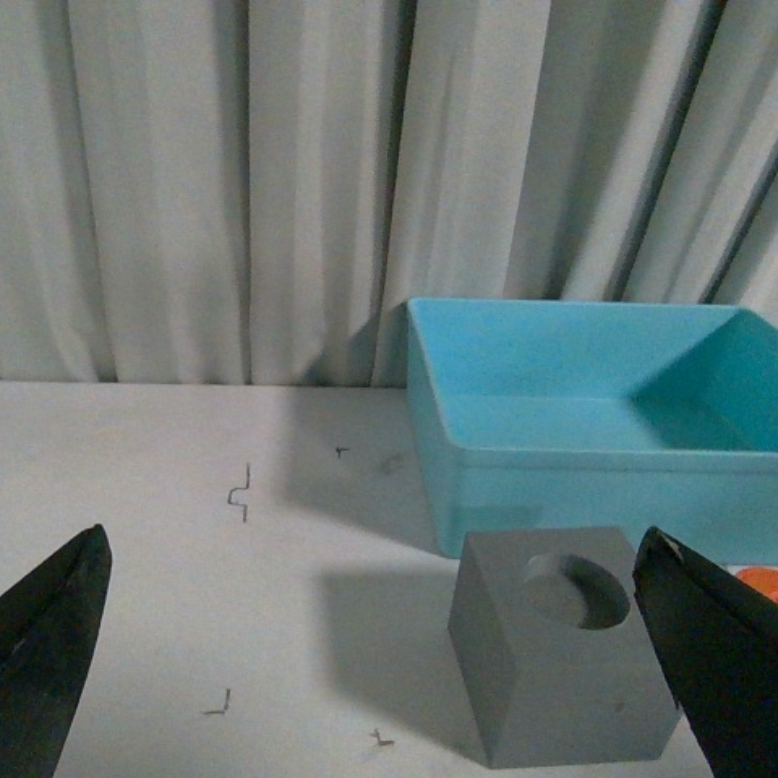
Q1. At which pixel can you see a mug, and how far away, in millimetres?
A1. Not visible

Q2. Find the round-recess cube and give the pixel.
A2. column 561, row 641

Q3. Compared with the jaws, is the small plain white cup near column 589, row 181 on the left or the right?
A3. Not found

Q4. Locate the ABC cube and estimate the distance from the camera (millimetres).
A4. No ABC cube in view

